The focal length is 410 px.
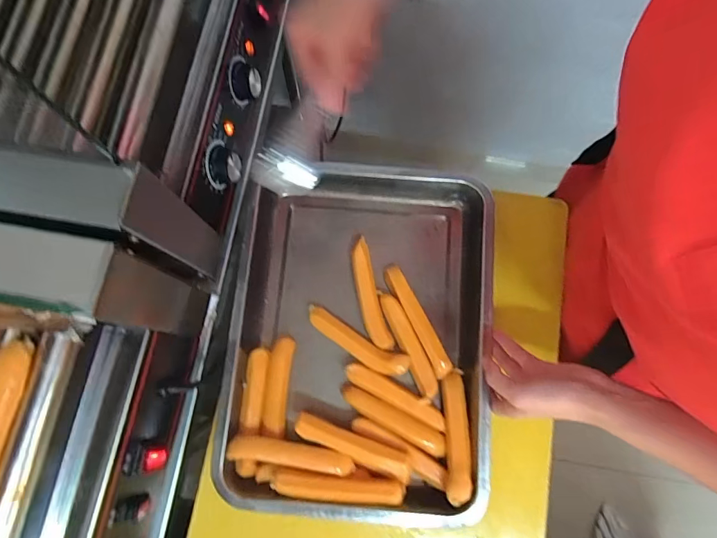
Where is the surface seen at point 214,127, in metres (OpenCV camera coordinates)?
(-0.157, -0.154, 0.444)

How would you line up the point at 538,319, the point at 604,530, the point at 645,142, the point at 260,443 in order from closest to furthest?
the point at 645,142, the point at 260,443, the point at 538,319, the point at 604,530

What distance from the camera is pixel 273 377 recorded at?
0.488 metres

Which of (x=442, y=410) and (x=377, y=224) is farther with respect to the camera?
(x=377, y=224)

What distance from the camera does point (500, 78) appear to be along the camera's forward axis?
3.356 ft

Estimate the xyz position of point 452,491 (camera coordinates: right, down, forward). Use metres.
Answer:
(0.103, 0.245, 0.446)

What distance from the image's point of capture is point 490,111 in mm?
1140

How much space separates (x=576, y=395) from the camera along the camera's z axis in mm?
353

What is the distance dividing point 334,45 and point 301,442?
0.405m

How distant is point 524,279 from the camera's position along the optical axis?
52.6cm

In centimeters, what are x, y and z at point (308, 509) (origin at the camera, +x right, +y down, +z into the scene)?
(-5.4, 26.0, 43.6)

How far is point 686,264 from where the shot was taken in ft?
0.744

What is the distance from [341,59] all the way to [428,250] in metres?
0.270

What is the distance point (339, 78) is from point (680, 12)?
0.232 m

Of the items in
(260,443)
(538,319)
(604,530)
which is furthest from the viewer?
(604,530)

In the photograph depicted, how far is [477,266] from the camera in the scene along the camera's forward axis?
20.92 inches

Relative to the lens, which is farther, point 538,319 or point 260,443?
point 538,319

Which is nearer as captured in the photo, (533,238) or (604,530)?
(533,238)

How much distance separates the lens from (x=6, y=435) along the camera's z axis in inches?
11.14

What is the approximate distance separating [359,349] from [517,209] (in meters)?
0.274

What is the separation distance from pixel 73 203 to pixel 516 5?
875mm

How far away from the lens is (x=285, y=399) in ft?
1.589

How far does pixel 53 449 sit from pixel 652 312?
428 mm
